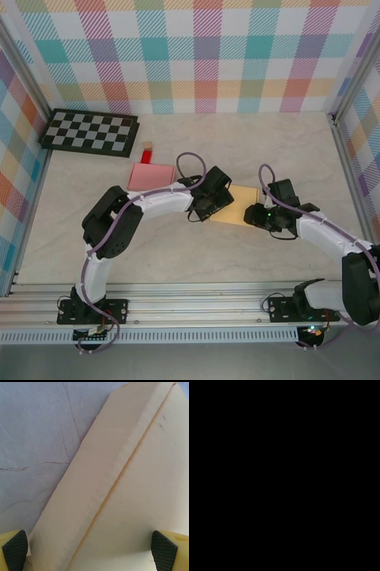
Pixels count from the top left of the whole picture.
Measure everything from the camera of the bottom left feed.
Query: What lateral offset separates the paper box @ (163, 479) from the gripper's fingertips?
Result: 3.7cm right
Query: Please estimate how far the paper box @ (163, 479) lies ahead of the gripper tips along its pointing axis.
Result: Around 0.6cm
